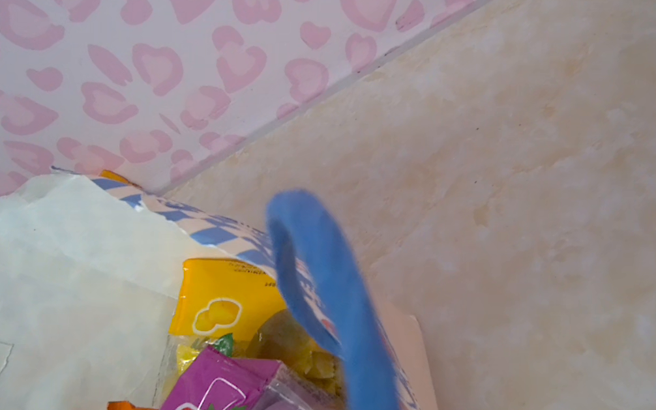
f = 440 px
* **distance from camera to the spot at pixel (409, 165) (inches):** 18
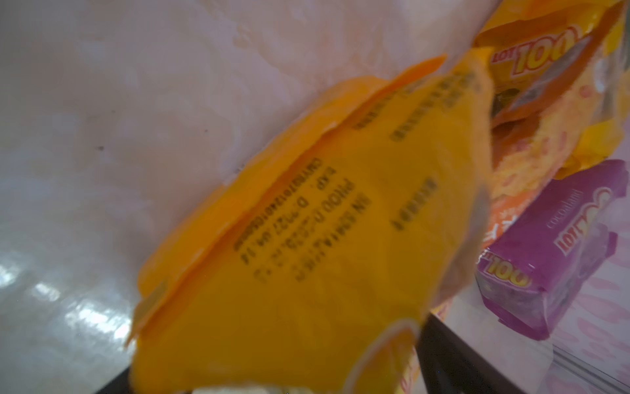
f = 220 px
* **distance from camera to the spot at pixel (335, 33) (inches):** 5
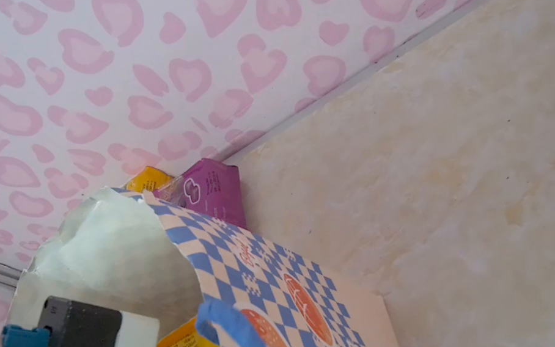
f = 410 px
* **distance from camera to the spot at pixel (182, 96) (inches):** 24
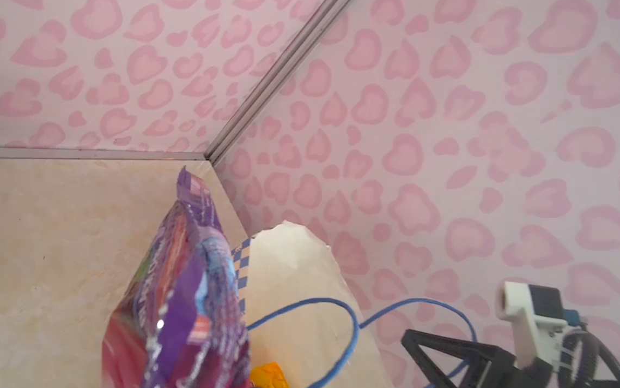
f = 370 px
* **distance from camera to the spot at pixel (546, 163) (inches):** 25
